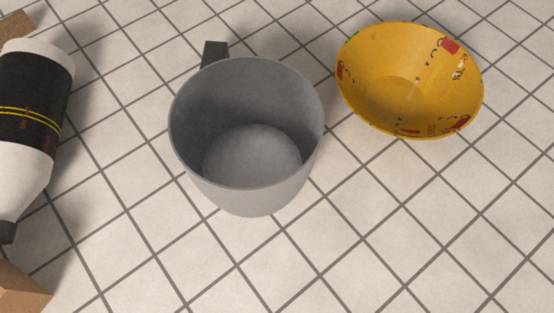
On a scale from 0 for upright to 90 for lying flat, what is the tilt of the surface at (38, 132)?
28 deg
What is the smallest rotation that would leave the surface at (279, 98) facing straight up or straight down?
86 deg
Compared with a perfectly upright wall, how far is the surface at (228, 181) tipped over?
90 deg
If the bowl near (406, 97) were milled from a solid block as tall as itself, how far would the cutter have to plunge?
3.8 cm
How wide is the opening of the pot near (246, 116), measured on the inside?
10.2 cm
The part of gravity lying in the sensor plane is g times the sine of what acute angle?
25 deg
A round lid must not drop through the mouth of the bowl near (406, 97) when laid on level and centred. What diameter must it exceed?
12.6 cm
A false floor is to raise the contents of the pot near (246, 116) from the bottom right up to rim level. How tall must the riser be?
8.4 cm
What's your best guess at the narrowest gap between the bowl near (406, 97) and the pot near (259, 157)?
3.9 cm
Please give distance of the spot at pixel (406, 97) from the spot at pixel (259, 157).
15.8 cm
